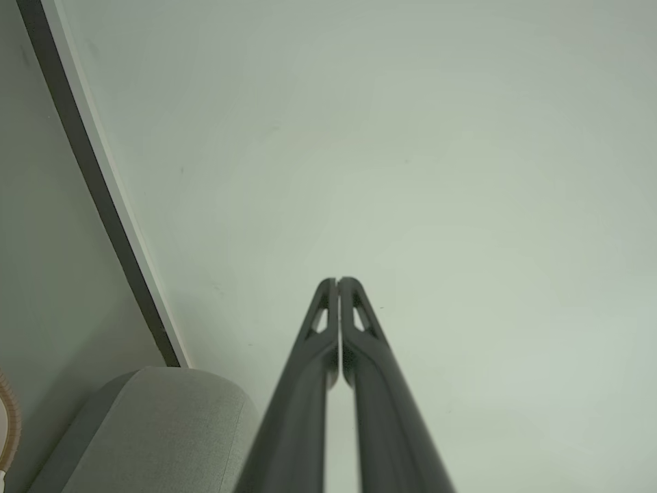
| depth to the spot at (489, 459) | 115.9 cm. |
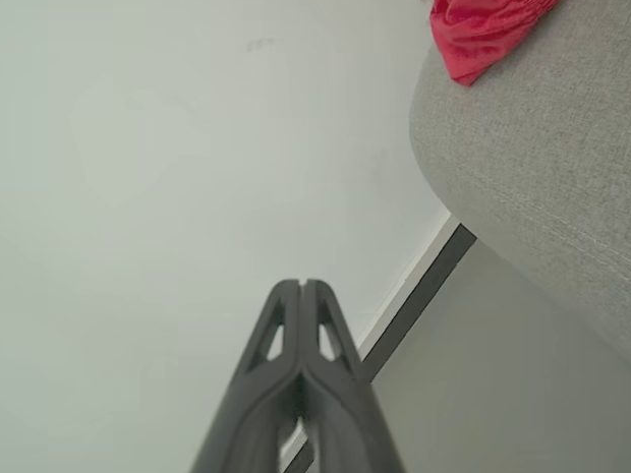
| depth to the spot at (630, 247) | 20.4 cm. |
